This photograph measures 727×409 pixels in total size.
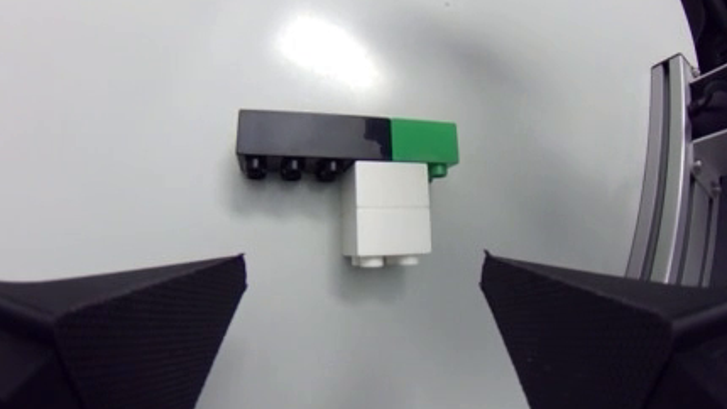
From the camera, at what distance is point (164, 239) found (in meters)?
0.158

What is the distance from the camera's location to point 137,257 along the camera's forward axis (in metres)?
0.154

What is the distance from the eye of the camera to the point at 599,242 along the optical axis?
8.73 inches

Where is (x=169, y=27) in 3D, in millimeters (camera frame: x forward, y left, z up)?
(168, 102, 90)

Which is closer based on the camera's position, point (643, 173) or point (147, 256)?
point (147, 256)

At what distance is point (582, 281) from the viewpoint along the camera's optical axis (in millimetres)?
71

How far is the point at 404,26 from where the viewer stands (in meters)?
0.202

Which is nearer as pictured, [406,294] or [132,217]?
[132,217]

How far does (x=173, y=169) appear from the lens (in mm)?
163

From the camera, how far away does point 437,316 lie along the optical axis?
0.187m

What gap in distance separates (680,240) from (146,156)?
32.5 centimetres

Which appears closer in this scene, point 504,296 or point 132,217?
point 504,296

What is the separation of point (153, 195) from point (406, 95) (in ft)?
0.451

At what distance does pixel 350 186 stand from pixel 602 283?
0.366 feet

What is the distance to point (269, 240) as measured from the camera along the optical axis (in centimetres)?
17.1

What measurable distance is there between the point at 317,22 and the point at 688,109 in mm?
290

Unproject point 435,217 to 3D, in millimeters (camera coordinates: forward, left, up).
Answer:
(193, -36, -7)
